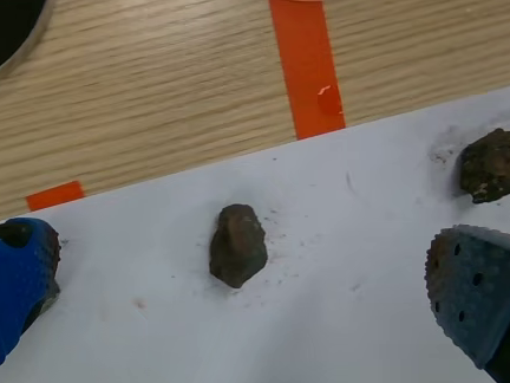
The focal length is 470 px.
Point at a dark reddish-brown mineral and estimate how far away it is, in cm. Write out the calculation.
Location: (236, 250)
Edge pixels: (237, 287), (241, 205)
Size in the image = sqrt((241 - 237)^2 + (287 - 205)^2) = 82 px
Real size ≈ 3.0 cm
Distance from the camera = focal length * real size / size in the image = 470 * 3.0 / 82 = 17.2 cm
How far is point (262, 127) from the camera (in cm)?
17.6
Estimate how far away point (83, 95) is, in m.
0.165
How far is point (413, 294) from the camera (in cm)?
19.7
